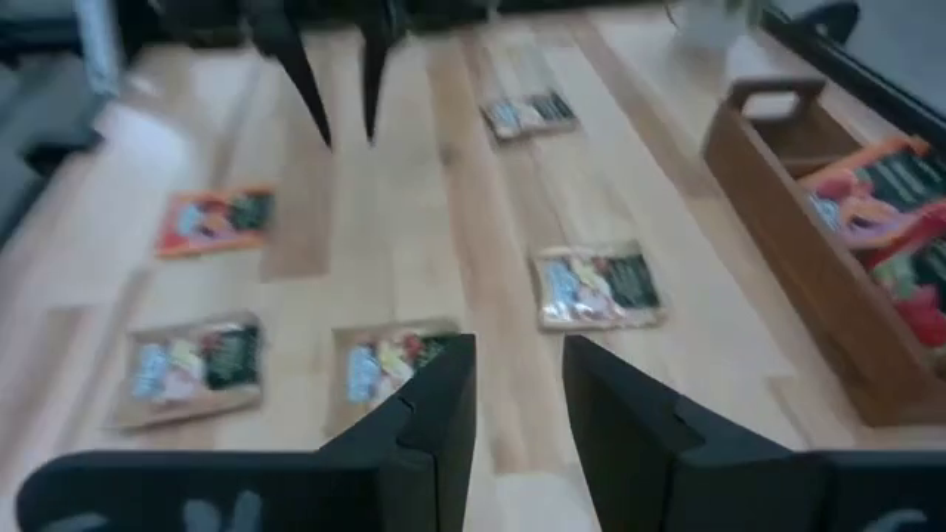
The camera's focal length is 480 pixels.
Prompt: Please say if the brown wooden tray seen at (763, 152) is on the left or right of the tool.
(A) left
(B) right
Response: B

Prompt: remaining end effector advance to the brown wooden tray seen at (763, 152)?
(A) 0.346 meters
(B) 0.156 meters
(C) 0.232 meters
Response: C

